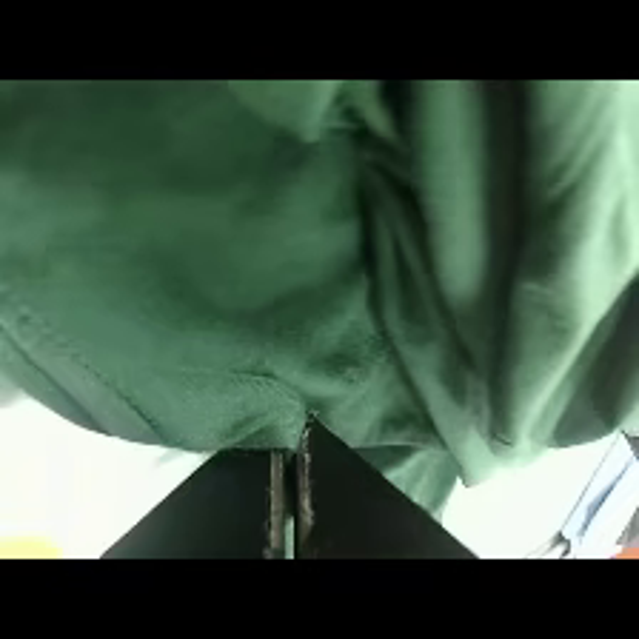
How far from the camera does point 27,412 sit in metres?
0.142

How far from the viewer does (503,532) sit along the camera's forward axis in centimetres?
50.2

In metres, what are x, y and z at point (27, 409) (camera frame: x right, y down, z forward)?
(-0.056, 0.016, 0.142)

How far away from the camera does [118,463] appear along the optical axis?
169 mm

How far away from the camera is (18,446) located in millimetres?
145

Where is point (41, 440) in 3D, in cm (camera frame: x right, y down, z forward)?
(-5.6, 2.4, 14.9)

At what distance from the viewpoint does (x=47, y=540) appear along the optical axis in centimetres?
16.4

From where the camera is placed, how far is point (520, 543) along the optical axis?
55.7 centimetres

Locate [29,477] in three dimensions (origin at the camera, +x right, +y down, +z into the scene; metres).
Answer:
(-0.059, 0.033, 0.152)

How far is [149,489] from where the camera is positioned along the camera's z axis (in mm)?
182

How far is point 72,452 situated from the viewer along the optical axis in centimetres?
15.7

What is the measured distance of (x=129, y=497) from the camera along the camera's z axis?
0.584ft
